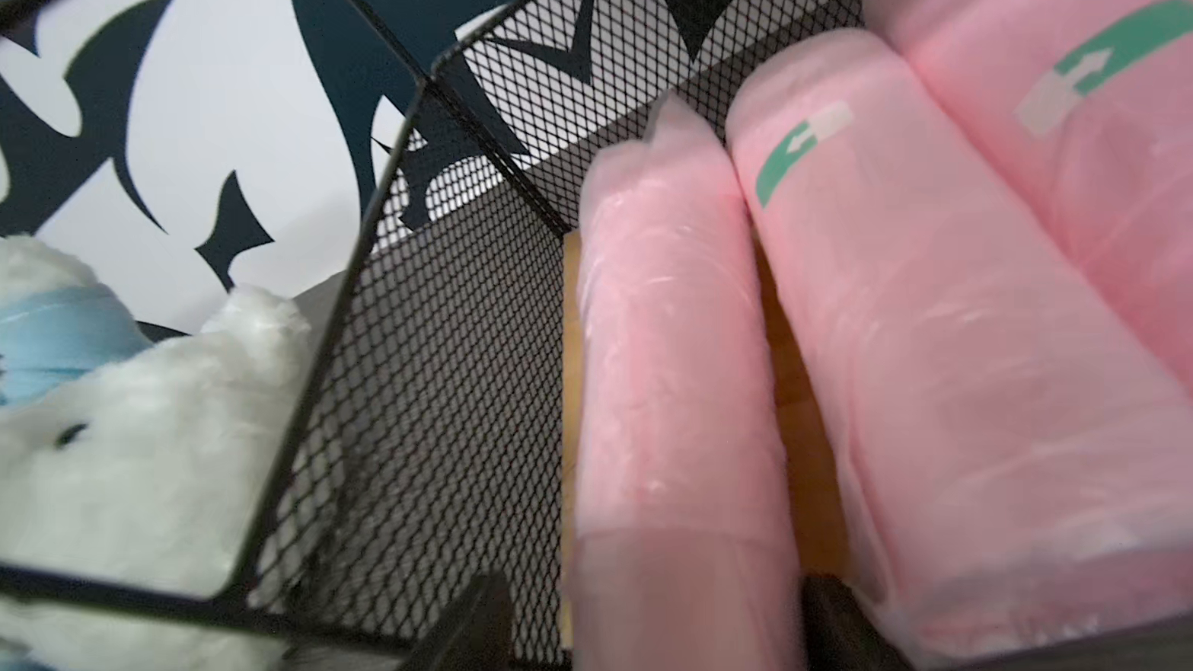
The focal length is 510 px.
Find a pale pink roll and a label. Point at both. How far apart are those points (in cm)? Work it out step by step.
Pale pink roll: pixel (1052, 503), depth ~ 6.3 cm
Label: pixel (1164, 21), depth ~ 8.9 cm
Gap in the image plane ~ 7.9 cm
Depth gap = 8.9 - 6.3 = 2.6 cm
Straight-line distance = sqrt(gap in the image plane**2 + depth gap**2) = sqrt(7.9**2 + 2.6**2) = 8.3 cm
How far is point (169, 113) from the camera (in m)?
0.318
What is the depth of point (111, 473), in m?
0.161
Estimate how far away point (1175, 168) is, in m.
0.079
